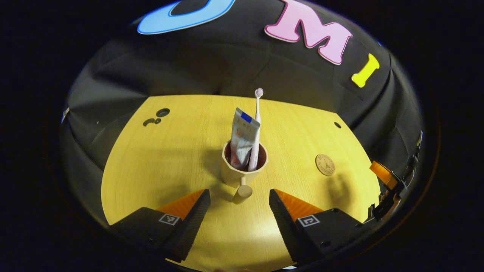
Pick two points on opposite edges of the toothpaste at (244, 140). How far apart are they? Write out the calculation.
True span ≈ 3.6 cm
Opposite edges: (231, 136), (253, 143)
Apparent span = √((253 − 231)² + (143 − 136)²) = 23 px
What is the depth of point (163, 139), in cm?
29.2
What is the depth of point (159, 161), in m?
0.246
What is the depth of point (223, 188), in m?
0.238
